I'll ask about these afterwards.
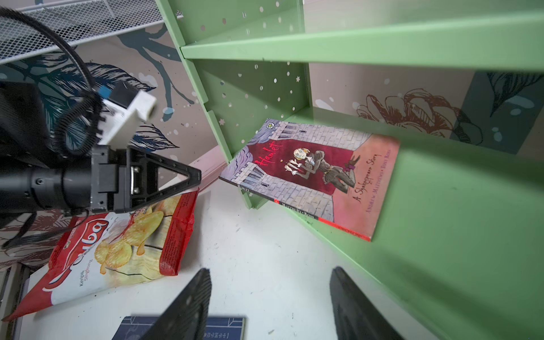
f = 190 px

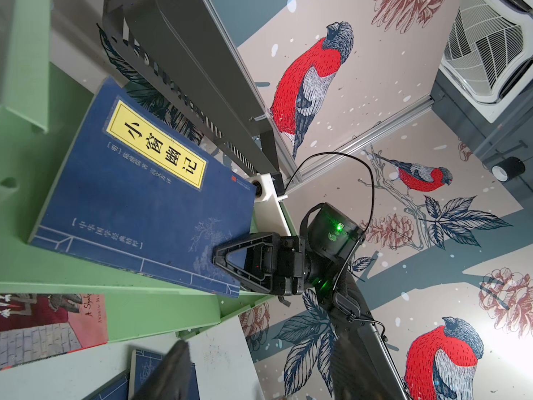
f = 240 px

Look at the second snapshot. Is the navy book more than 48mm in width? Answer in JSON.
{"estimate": true}
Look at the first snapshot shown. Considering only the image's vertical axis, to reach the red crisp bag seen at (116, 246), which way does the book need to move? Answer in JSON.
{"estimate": "down"}
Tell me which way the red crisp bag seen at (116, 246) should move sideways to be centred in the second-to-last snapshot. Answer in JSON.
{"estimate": "right"}
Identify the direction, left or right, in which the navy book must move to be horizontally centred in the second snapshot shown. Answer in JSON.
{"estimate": "right"}
